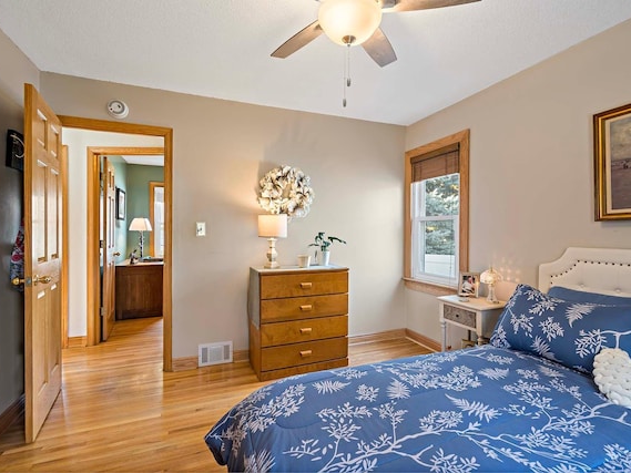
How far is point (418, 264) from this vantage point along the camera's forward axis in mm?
3820

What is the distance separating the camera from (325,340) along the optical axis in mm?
3030

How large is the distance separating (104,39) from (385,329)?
363 cm

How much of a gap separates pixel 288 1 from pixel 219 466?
2.53 metres

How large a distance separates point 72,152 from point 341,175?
2860 millimetres

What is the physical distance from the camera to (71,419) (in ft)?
7.31

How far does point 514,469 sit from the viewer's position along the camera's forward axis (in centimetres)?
91

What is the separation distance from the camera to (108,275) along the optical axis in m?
4.03

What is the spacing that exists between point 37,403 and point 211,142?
2.30 metres

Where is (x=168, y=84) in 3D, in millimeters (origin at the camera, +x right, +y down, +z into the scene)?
(-1258, -1296, 2840)

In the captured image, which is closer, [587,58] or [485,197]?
[587,58]

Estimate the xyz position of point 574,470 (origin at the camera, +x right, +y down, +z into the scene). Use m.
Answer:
(0.73, 0.66, 0.92)

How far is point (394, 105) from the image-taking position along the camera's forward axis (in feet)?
10.7

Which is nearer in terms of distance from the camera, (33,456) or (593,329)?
(593,329)

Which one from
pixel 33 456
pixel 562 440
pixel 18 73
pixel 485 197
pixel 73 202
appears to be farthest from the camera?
pixel 73 202

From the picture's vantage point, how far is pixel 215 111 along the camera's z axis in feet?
10.2

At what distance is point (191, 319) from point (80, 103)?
204 cm

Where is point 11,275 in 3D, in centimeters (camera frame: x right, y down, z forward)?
(-195, 25, 215)

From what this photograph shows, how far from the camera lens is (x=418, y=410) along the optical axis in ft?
3.94

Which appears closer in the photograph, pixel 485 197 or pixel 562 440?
pixel 562 440

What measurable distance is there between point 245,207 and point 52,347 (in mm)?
1817

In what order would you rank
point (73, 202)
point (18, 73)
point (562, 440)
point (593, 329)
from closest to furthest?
point (562, 440) < point (593, 329) < point (18, 73) < point (73, 202)

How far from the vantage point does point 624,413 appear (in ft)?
3.99
